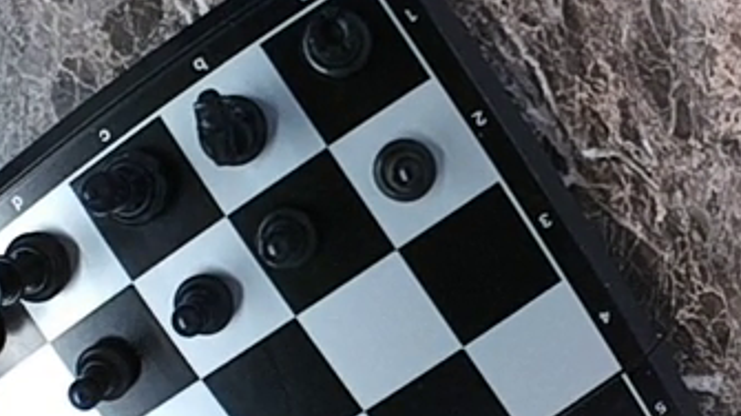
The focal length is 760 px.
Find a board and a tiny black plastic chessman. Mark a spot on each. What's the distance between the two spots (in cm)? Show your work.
Board: at (432, 394), depth ≈ 19.8 cm
Tiny black plastic chessman: at (129, 191), depth ≈ 17.8 cm
Gap in the image plane ≈ 9.2 cm
Depth gap = 19.8 - 17.8 = 2.0 cm
Total distance = sqrt(gap in the image plane^2 + depth gap^2) = sqrt(9.2^2 + 2.0^2) = 9.4 cm
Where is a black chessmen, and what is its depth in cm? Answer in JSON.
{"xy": [34, 266], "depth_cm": 17.8}
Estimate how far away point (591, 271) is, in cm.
19.8
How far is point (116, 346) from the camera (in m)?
0.190
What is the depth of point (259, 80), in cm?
18.8
